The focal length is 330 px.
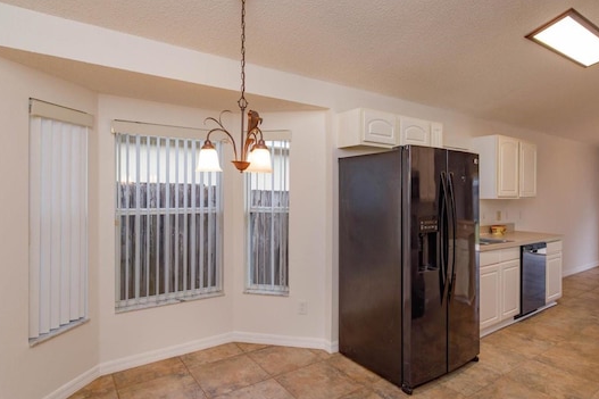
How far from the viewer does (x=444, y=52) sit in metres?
2.75

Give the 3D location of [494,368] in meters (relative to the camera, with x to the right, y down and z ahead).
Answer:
(1.65, 1.42, 2.73)

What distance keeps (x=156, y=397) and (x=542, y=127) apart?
6129mm

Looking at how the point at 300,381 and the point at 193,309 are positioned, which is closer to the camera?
the point at 300,381

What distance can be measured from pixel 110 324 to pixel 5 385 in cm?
75

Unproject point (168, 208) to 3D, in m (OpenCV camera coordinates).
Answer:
(-1.14, 0.08, 2.97)

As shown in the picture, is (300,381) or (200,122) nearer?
(300,381)

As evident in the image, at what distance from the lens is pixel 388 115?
3.02 m

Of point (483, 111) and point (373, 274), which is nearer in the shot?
point (373, 274)

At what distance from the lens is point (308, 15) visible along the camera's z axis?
217 cm

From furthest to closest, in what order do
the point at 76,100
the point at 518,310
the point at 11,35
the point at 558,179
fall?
the point at 558,179 → the point at 518,310 → the point at 76,100 → the point at 11,35

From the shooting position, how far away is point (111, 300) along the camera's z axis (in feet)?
9.07

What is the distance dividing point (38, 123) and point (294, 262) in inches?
86.8

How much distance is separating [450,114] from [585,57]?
1.37 metres

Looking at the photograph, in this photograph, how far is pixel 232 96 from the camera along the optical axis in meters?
2.72

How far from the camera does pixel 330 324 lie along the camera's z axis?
3.06 meters

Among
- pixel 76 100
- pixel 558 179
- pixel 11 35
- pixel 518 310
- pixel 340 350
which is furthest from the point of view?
pixel 558 179

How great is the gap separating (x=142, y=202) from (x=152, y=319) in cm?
102

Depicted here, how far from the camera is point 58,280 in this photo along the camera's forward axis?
7.88 ft

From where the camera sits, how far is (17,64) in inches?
84.4

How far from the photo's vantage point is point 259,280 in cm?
328

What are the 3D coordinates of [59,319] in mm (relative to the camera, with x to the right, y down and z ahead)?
(-1690, 854, 2406)

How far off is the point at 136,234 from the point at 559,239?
4972mm
